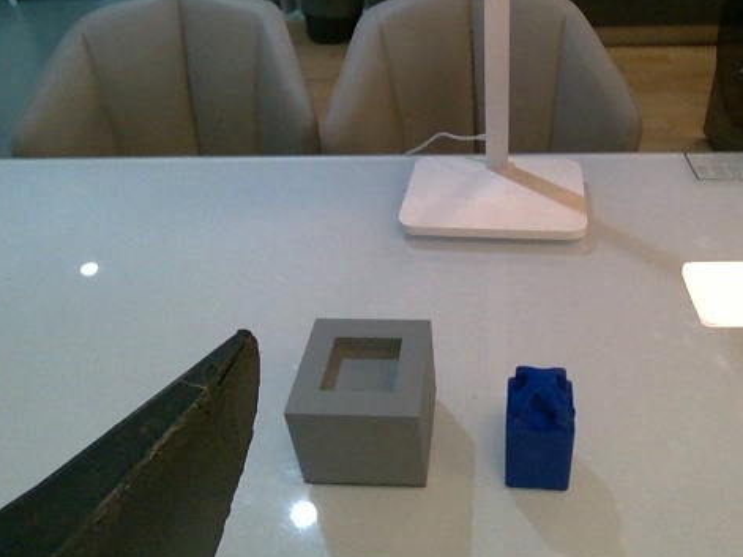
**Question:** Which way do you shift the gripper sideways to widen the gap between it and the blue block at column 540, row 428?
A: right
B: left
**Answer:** B

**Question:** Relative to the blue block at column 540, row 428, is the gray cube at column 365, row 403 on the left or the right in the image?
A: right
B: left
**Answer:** B

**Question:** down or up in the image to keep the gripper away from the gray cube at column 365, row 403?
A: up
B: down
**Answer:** A

